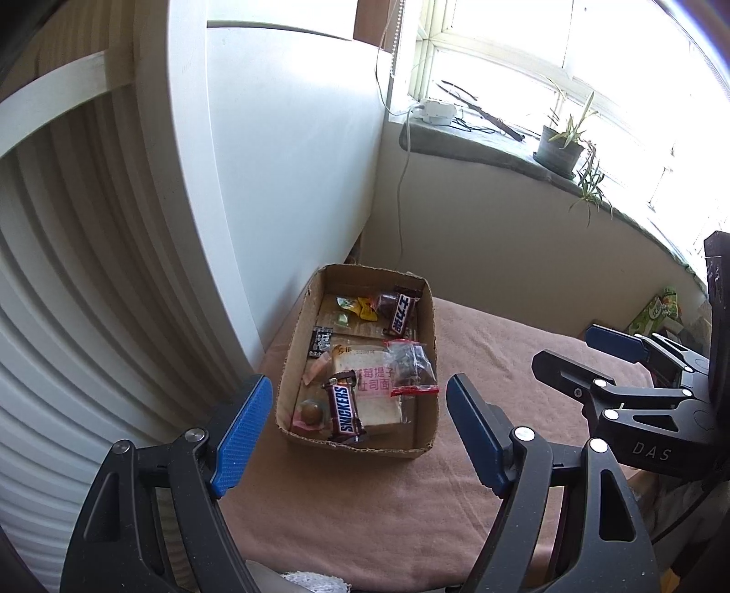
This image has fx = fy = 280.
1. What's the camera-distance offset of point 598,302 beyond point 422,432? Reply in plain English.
Seen from the camera, point 598,302 lies further off than point 422,432 by about 0.480 m.
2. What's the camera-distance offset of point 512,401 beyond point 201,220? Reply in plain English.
Seen from the camera, point 512,401 lies further off than point 201,220 by about 0.179 m.
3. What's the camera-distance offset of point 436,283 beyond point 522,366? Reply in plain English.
Seen from the camera, point 436,283 lies further off than point 522,366 by about 0.564 m.
